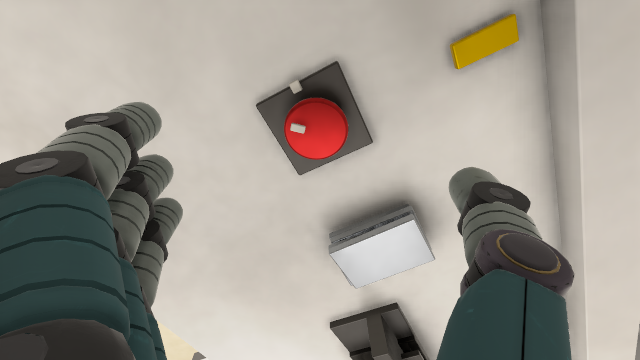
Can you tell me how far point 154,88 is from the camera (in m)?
0.28

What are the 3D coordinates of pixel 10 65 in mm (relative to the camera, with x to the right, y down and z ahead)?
(-296, -109, 266)

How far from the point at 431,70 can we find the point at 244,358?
0.58m

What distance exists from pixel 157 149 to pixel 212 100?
9.0 centimetres

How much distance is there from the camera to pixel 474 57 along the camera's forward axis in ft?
0.83

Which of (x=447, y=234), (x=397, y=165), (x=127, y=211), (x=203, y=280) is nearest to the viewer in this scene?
(x=127, y=211)

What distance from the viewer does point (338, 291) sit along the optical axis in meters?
0.43

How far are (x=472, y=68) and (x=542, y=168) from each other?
0.508ft

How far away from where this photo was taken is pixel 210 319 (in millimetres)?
469

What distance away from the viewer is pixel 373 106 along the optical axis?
28.5 cm

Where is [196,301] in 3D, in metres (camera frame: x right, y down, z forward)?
(-0.197, 0.194, 0.445)

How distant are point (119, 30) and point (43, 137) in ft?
0.52

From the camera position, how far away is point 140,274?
0.500 feet

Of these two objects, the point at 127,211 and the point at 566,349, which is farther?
the point at 127,211

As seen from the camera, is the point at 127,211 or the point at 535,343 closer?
the point at 535,343

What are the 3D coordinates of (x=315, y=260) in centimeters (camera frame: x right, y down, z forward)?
(-0.6, 11.5, 39.8)

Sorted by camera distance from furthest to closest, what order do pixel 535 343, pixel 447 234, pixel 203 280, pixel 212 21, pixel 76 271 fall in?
pixel 203 280
pixel 447 234
pixel 212 21
pixel 535 343
pixel 76 271

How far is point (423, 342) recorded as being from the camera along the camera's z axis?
502mm

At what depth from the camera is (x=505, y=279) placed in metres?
0.11

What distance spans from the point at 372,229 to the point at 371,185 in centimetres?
5.5

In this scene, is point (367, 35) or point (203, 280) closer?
point (367, 35)

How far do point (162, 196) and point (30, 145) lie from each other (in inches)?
5.66

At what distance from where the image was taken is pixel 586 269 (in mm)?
348
